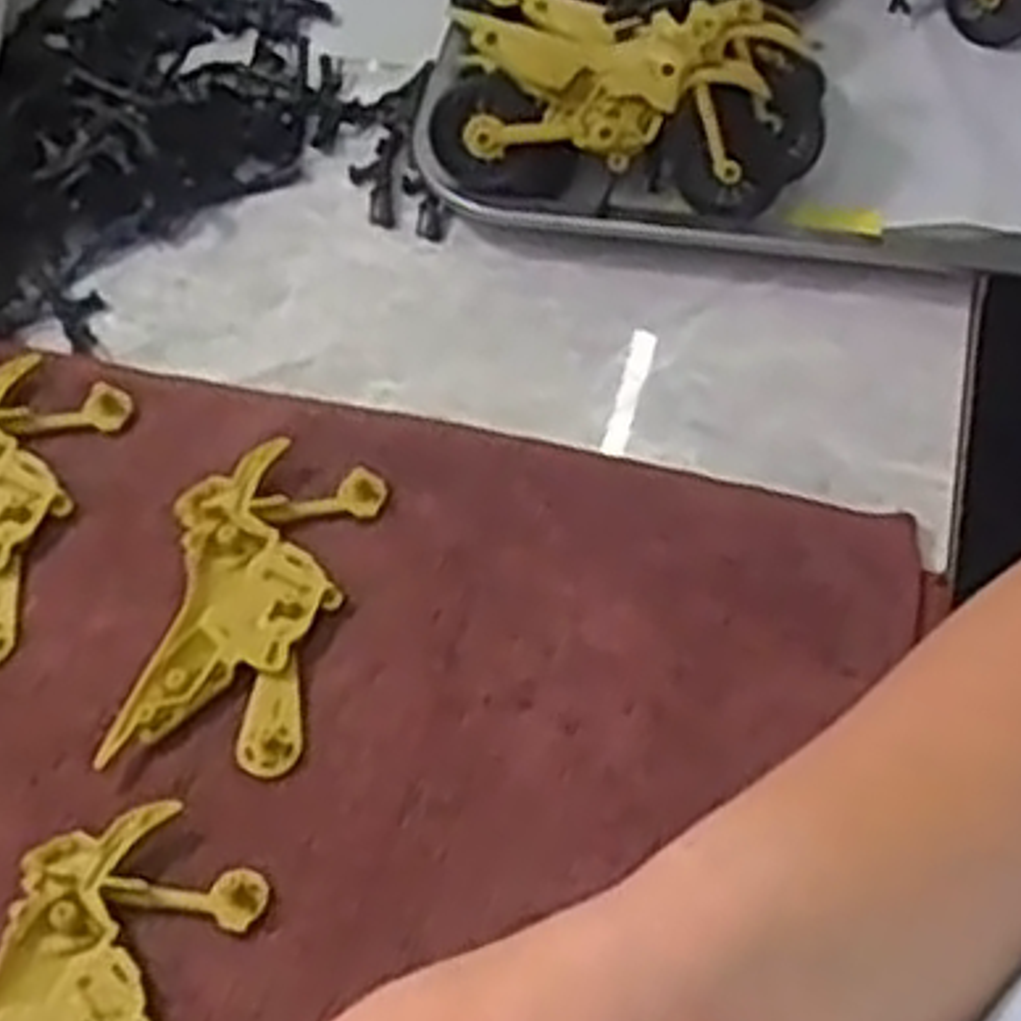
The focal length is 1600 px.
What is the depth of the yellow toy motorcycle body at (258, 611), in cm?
45.1
